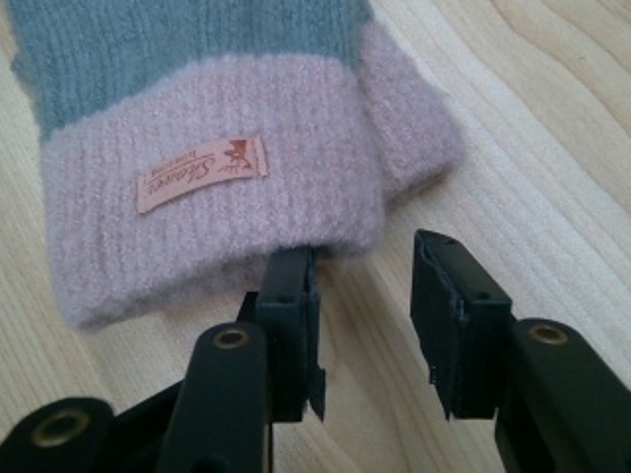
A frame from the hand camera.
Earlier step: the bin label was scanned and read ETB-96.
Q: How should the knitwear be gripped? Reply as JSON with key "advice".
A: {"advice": "Pinch the fabric gently and avoid snagging or stretching the knit."}
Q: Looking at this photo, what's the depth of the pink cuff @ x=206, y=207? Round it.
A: 4 inches
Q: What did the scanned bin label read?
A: ETB-96
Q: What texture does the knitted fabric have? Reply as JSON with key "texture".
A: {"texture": "ribbed and fuzzy"}
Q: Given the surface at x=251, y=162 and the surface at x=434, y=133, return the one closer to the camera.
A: the surface at x=251, y=162
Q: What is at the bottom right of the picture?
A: a black gripper finger
